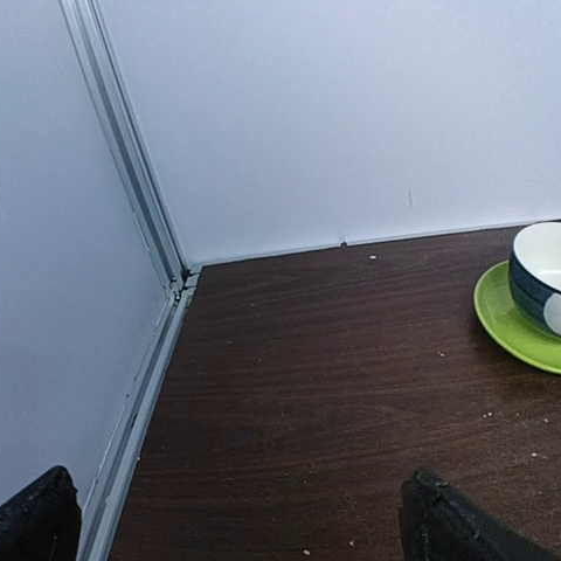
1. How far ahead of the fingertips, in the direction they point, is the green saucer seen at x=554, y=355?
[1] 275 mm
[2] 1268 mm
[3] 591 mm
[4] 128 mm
4
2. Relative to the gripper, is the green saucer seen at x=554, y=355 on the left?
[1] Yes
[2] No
2
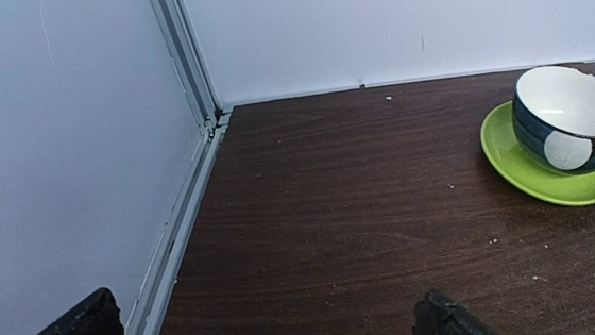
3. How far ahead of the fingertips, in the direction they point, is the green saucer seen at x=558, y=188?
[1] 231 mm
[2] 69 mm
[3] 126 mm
3
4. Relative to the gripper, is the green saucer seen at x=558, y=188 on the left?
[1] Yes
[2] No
2
